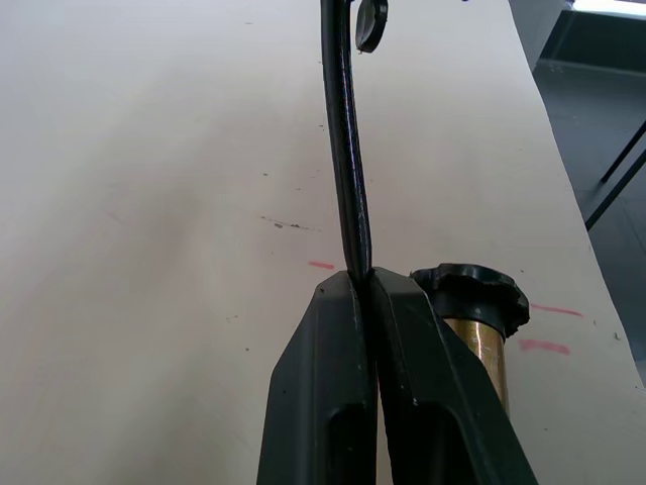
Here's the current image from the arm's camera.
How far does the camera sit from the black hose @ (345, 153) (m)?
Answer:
Roughly 0.094 meters
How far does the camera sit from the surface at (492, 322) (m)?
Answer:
Roughly 0.136 meters
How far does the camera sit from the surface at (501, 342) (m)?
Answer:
Roughly 0.136 meters
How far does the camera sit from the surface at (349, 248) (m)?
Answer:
Roughly 0.095 meters
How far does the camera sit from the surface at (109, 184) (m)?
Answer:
Roughly 0.214 meters
